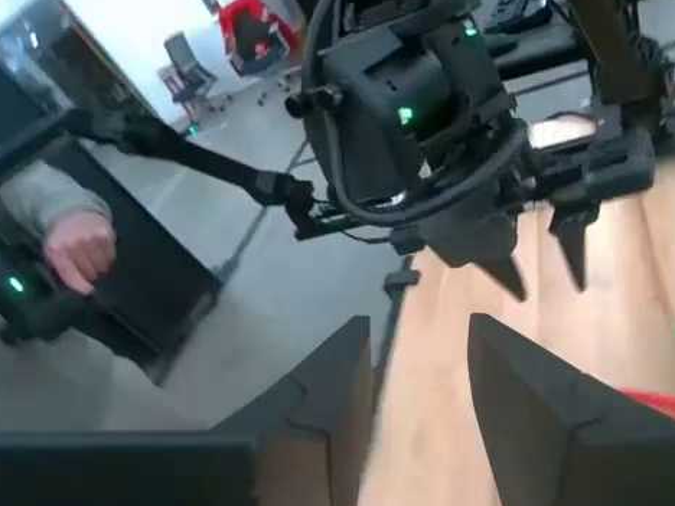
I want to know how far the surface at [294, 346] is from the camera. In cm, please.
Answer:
Depth: 204.1 cm.
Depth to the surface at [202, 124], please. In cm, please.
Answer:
I'd estimate 535.0 cm.
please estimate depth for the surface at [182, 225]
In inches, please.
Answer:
Looks like 143.6 in.
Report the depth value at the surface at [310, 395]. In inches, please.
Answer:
Around 2.6 in.
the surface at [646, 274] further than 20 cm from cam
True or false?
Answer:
true
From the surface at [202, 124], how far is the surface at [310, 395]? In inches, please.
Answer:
roughly 223.5 in
